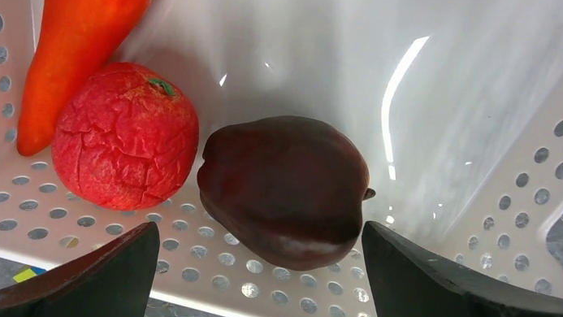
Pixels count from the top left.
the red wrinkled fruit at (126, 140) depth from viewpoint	145mm
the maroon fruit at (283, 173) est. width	75mm
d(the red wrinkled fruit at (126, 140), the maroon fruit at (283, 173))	67mm
